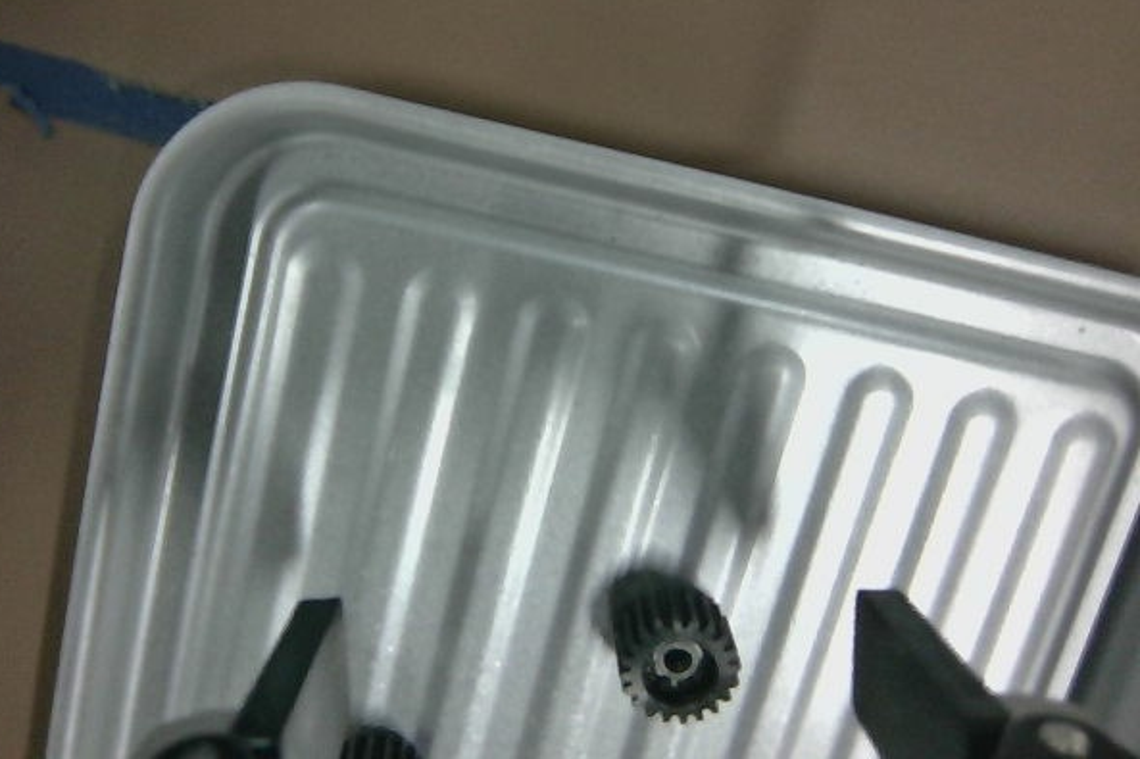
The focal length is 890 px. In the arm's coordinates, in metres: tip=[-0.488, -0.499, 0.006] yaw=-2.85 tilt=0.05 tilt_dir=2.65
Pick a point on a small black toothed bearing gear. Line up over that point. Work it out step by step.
Small black toothed bearing gear: at (675, 652)
Spot straight below the gripper: (594, 615)
Error right in the picture: about 0.014 m
Error up in the picture: about -0.004 m
Picture right, in the arm's axes = (cos(yaw), sin(yaw)) = (cos(-2.85), sin(-2.85)) = (-0.958, -0.287)
Picture up, in the arm's axes = (-sin(yaw), cos(yaw)) = (0.287, -0.958)
Move = error right * picture right + error up * picture up = 0.014 * (-0.958, -0.287) + (-0.004) * (0.287, -0.958) = (-0.015, 0.000) m
Goal = tip + move = (-0.488, -0.499) + (-0.015, 0.000) = (-0.503, -0.499) m
Distance to move = sqrt((-0.015)^2 + 0.000^2) = 0.015 m
Lined up to begin with (within 0.02 m)? 0.015 < 0.02, so yes
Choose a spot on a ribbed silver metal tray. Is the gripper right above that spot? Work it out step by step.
Ribbed silver metal tray: at (450, 369)
Spot straight below the gripper: (594, 615)
Error right in the picture: about -0.024 m
Error up in the picture: about 0.048 m
Picture right, in the arm's axes = (cos(yaw), sin(yaw)) = (cos(-2.85), sin(-2.85)) = (-0.958, -0.287)
Picture up, in the arm's axes = (-sin(yaw), cos(yaw)) = (0.287, -0.958)
Move = error right * picture right + error up * picture up = -0.024 * (-0.958, -0.287) + 0.048 * (0.287, -0.958) = (0.037, -0.039) m
Goal = tip + move = (-0.488, -0.499) + (0.037, -0.039) = (-0.451, -0.538) m
Distance to move = sqrt(0.037^2 + (-0.039)^2) = 0.054 m
Lined up (within 0.02 m)? 0.054 >= 0.02, so no
